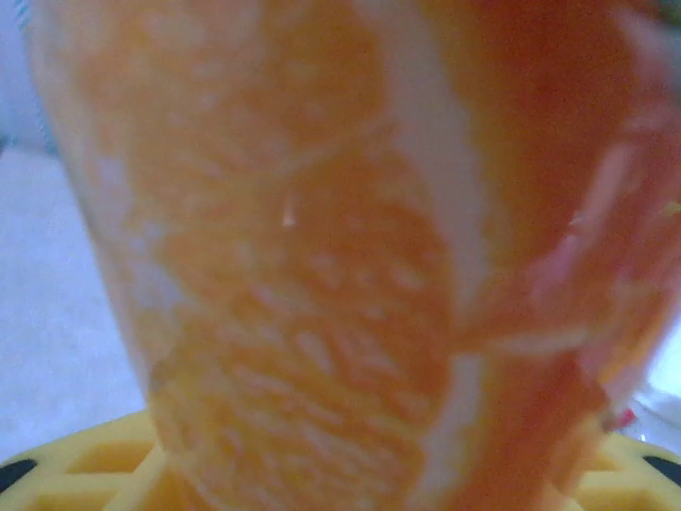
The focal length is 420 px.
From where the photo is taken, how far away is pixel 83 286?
17.90 inches

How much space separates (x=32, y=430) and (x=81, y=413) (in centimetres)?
3.6

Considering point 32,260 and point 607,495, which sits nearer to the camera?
point 607,495

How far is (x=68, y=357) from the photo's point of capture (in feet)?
1.318

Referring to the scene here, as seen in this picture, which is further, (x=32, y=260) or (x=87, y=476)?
(x=32, y=260)

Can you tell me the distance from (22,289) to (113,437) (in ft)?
1.532

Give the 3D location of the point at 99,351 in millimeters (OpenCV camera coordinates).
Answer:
(-234, 95, 413)

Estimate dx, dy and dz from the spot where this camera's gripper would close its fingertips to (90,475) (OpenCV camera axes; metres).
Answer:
(-0.035, -0.004, -0.034)

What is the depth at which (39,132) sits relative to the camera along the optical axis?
587 millimetres

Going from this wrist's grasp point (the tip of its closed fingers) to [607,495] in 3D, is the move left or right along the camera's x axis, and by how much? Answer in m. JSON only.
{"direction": "right", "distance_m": 0.035}

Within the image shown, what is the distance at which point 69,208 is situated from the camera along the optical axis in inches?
20.52

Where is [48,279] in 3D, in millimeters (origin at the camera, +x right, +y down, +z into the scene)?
(-310, 24, 448)

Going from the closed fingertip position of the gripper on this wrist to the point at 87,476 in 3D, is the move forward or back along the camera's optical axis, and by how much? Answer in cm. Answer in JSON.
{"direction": "back", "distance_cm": 3.5}

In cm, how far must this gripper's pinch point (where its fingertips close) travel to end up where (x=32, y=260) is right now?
49.7

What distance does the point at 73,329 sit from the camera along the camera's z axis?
421 millimetres

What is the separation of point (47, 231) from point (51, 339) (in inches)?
5.91

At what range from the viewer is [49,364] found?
15.41 inches

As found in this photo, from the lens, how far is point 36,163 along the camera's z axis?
55.5 cm

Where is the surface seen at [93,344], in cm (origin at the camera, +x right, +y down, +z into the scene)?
(-24.3, 8.8, 41.7)

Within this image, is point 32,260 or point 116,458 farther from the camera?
point 32,260

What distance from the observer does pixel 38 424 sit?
0.357 m

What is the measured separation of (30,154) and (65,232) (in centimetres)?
15.9

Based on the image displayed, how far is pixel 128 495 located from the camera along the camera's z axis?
5.5 centimetres

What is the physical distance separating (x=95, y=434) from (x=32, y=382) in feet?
1.302
